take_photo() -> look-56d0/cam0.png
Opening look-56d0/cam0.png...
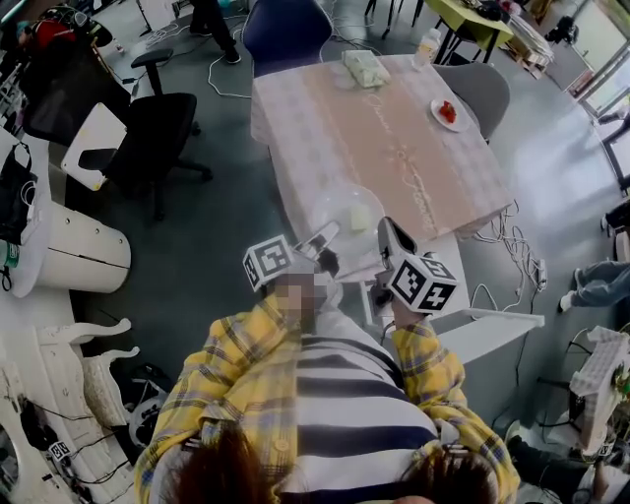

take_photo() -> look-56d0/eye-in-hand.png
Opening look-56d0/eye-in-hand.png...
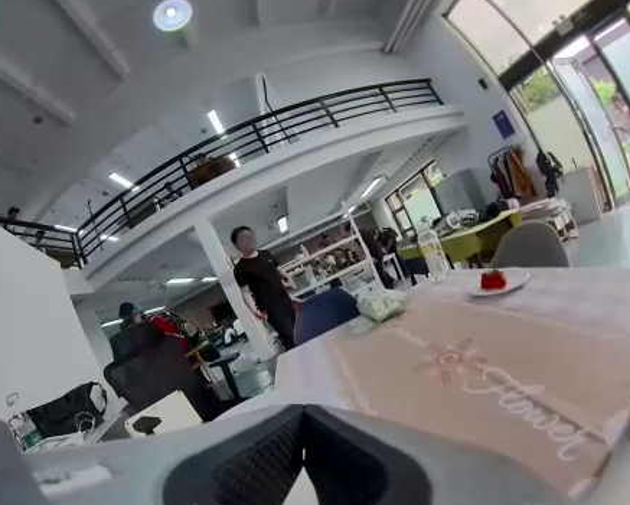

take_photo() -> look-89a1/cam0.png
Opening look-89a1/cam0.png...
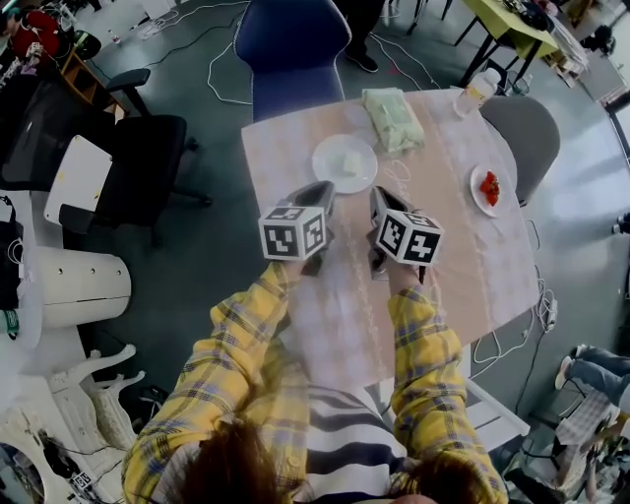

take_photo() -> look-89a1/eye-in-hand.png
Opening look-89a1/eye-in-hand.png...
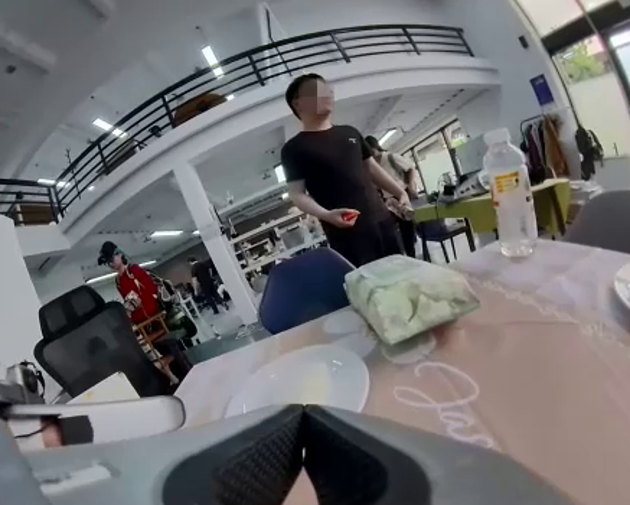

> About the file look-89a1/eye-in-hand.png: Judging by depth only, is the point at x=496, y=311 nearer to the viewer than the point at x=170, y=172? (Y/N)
Y.
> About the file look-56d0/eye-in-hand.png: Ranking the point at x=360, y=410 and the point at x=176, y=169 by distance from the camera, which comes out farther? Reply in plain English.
That's the point at x=176, y=169.
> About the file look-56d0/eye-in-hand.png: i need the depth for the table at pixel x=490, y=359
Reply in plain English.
It's 0.8 feet away.
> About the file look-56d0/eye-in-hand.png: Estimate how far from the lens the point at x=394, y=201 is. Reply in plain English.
The camera is 18.8 feet from the point at x=394, y=201.
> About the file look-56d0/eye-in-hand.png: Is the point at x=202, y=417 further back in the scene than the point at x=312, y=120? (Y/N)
N.
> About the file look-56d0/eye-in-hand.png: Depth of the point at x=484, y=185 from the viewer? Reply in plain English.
12.9 feet.
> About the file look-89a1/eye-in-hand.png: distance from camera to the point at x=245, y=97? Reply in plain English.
I'd estimate 7.9 feet.
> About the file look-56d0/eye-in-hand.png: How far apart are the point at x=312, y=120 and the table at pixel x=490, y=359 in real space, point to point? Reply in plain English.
Just about 13.6 feet.
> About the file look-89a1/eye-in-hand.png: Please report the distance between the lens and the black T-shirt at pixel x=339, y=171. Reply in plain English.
3.3 feet, roughly.
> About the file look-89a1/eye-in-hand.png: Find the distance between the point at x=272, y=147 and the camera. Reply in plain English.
The depth is 11.2 feet.
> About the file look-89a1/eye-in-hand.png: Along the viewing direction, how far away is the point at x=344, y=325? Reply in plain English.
Looks like 1.0 feet.
